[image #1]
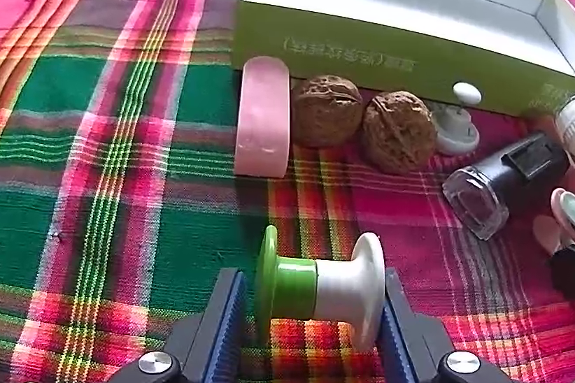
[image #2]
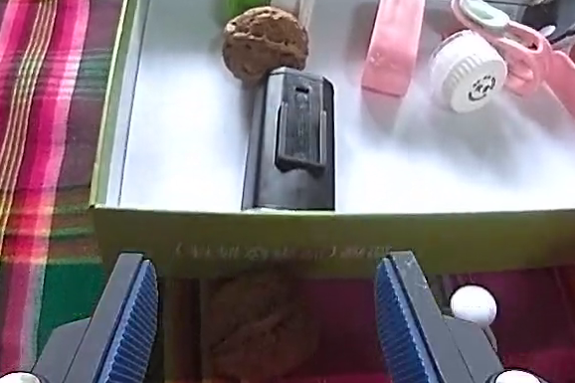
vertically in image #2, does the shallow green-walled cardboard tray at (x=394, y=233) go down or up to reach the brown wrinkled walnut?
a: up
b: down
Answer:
b
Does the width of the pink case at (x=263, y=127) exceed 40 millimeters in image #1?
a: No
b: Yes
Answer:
a
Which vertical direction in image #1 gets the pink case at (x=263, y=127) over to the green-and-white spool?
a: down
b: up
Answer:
a
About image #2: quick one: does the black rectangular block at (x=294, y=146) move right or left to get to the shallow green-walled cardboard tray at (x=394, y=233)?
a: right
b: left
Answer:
a
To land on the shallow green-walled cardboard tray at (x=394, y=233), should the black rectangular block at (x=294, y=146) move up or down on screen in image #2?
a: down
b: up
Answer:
a
